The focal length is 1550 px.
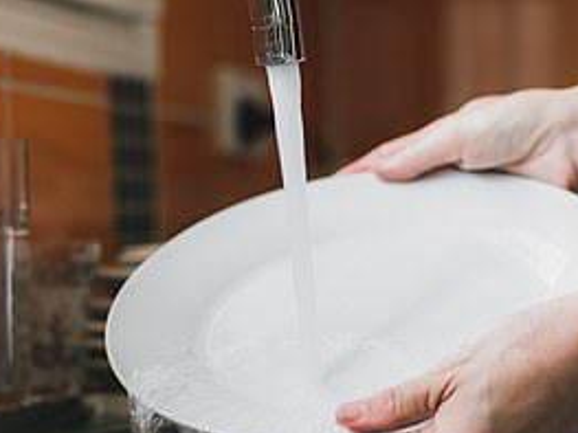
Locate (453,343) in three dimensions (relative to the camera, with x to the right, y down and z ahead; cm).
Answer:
(10, 8, 93)

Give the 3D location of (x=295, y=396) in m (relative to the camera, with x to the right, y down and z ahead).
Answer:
(0.00, 0.10, 0.87)

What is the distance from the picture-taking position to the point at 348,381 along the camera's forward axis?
0.88 meters

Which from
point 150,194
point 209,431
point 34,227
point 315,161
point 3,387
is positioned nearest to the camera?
point 209,431

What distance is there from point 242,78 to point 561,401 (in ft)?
3.61

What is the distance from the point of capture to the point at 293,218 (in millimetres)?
862

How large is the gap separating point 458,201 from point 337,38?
46.7 inches

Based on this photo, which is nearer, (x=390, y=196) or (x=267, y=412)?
(x=267, y=412)

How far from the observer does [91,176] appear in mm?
1383

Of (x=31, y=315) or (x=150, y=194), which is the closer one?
(x=31, y=315)

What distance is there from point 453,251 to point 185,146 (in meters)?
0.66

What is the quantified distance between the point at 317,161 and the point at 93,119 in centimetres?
75

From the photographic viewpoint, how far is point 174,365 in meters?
0.92

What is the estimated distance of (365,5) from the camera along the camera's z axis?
2.22 metres

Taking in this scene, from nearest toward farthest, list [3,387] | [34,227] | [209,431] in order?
[209,431], [3,387], [34,227]

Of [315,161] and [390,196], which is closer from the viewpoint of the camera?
[390,196]

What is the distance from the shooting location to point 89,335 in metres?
1.13

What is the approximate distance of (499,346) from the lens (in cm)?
75

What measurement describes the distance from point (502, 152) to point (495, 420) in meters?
0.34

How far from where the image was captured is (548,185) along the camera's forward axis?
104 cm

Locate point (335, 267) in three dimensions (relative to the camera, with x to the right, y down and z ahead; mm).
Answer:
(31, 33, 1027)

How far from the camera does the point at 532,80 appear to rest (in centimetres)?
214

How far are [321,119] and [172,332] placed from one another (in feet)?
4.26
